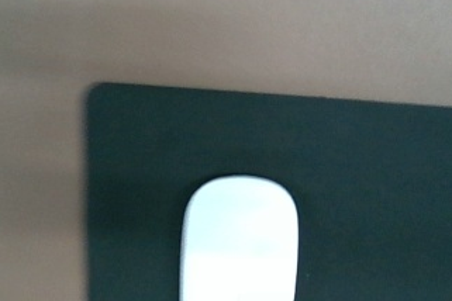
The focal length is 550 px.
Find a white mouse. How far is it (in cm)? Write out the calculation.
Location: (240, 222)
Opposite edges: (180, 269), (295, 275)
Span in the image = sqrt((295 - 180)^2 + (275 - 269)^2) = 115 px
True span ≈ 6.2 cm
Depth = focal length * true span / span in the image = 550 * 6.2 / 115 = 29.7 cm
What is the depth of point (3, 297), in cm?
31.3
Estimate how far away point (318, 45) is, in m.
0.259
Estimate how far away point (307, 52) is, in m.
0.261
